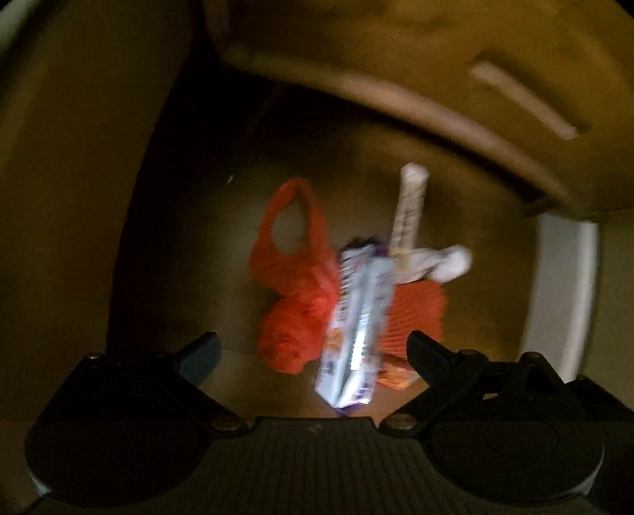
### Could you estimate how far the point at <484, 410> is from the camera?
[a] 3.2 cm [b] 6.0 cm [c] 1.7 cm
b

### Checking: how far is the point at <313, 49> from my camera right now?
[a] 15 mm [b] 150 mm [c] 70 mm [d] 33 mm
b

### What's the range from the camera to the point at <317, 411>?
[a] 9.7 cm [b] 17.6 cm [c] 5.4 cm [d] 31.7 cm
d

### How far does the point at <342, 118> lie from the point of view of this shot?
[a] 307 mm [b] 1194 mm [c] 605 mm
a

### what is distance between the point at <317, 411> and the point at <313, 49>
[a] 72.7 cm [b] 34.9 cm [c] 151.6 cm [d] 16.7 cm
b

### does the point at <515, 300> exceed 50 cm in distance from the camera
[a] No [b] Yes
a

